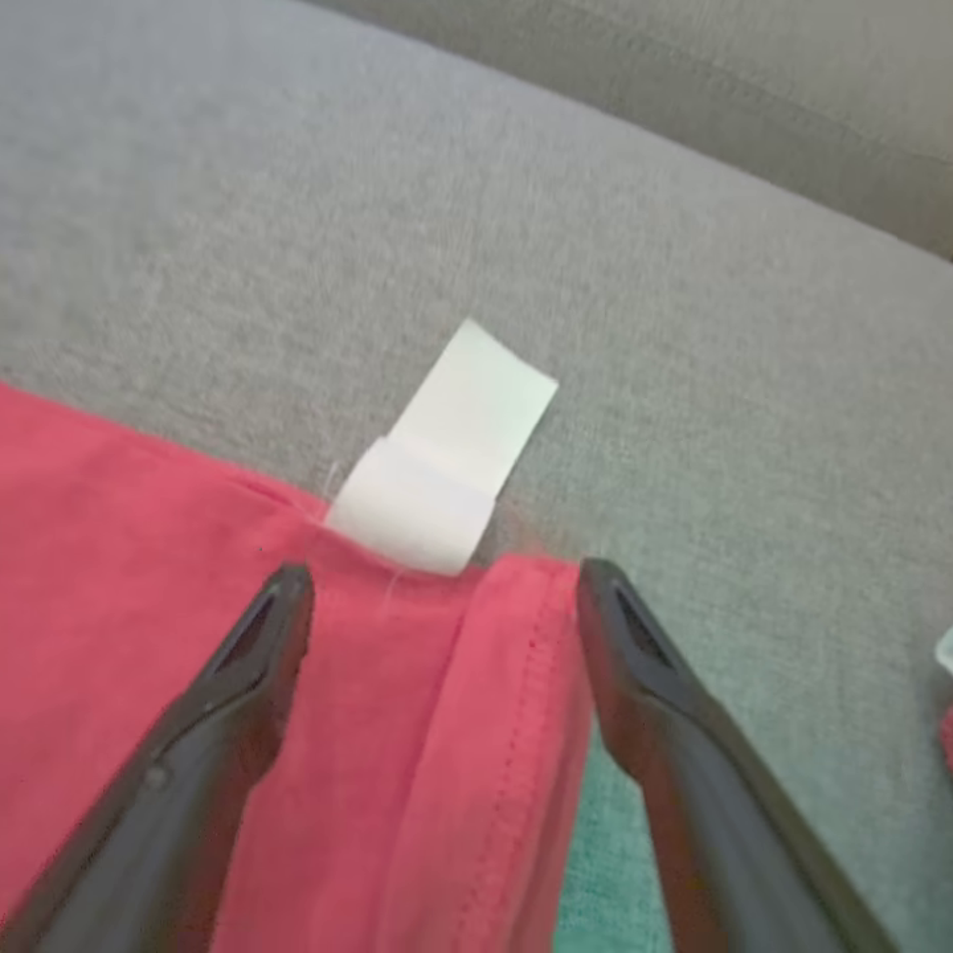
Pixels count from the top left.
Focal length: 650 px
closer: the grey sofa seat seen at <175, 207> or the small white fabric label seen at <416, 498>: small white fabric label
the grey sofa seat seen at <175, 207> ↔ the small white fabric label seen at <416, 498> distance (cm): 9.0
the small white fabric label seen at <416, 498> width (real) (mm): 25
